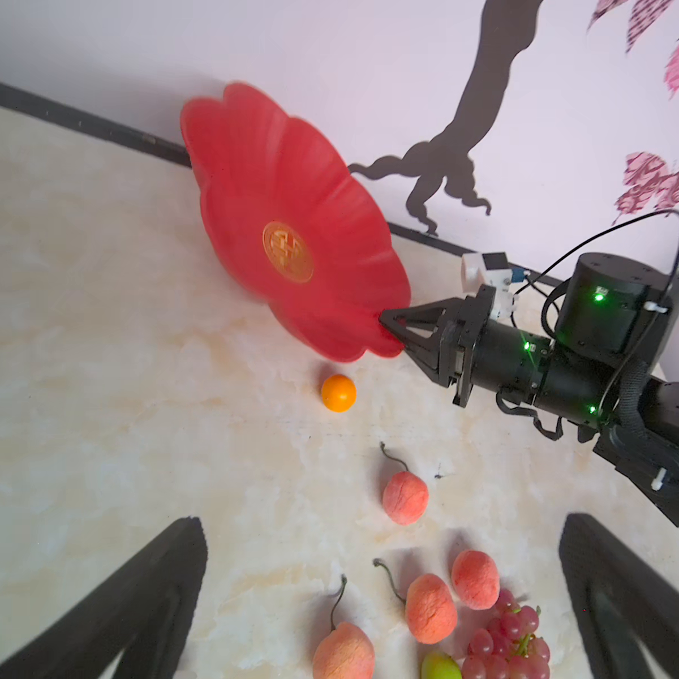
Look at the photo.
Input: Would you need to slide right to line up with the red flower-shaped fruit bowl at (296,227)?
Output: no
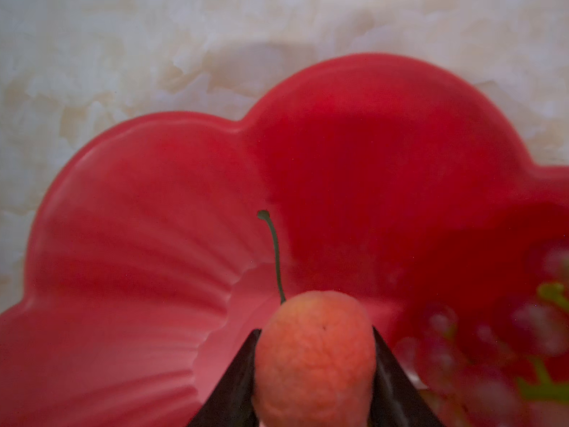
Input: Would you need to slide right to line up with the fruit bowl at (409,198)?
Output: yes
